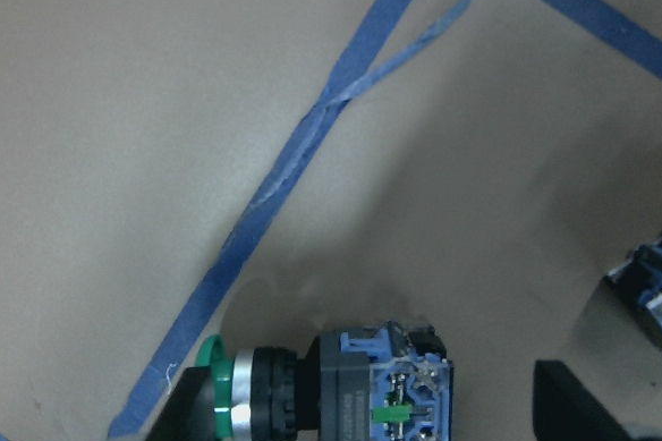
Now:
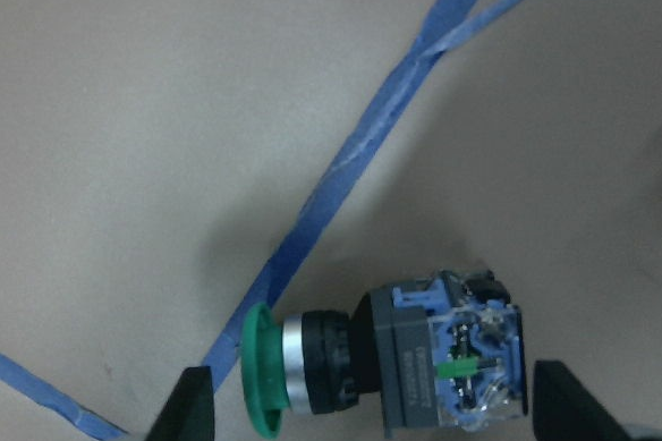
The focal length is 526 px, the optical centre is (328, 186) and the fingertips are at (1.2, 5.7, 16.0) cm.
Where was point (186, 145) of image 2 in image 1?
[114, 185]
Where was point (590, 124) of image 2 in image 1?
[480, 165]
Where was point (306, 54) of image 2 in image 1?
[226, 102]
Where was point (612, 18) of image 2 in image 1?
[494, 72]
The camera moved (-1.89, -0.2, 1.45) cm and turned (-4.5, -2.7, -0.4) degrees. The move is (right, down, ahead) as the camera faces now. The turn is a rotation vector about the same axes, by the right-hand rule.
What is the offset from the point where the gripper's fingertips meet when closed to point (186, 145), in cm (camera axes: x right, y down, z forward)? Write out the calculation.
Match in image 1: (114, 185)
Lens distortion: small
Without the rotation = (114, 185) rotated by (4.5, 2.7, 0.4) degrees = (142, 143)
Shift in x = 142 - 186 = -44 px
Pixels from centre = 142 - 328 = -186 px
Depth = (focal length * move right - pixels from centre * move ahead) / shift = (526 * (-1.89) - (-186) * 1.45) / (-44) = (-994.14 - (-269.7)) / (-44) = -724.44 / (-44) = 16.5 cm
Right of the camera = (x - centre x) * depth / focal length = (186 - 328) * 16.5 / 526 = -4.5 cm
Down from the camera = (y - centre y) * depth / focal length = (145 - 186) * 16.5 / 526 = -1.3 cm
Offset = (right, down, depth) - fingertips = (-4.5, -1.3, 16.5) - (1.2, 5.7, 16.0) = (-5.7, -7.0, 0.5) cm
Between the fingers? no
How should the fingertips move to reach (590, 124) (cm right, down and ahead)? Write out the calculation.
Match in image 1: (480, 165)
Lens distortion: small
Without the rotation = (480, 165) rotated by (4.5, 2.7, 0.4) degrees = (509, 124)
Shift in x = 509 - 590 = -81 px
Pixels from centre = 509 - 328 = 181 px
Depth = (focal length * move right - pixels from centre * move ahead) / shift = (526 * (-1.89) - 181 * 1.45) / (-81) = (-994.14 - 262.45) / (-81) = -1256.59 / (-81) = 15.5 cm
Right of the camera = (x - centre x) * depth / focal length = (590 - 328) * 15.5 / 526 = 7.7 cm
Down from the camera = (y - centre y) * depth / focal length = (124 - 186) * 15.5 / 526 = -1.8 cm
Offset = (right, down, depth) - fingertips = (7.7, -1.8, 15.5) - (1.2, 5.7, 16.0) = (6.5, -7.5, -0.5) cm
Between the fingers? no
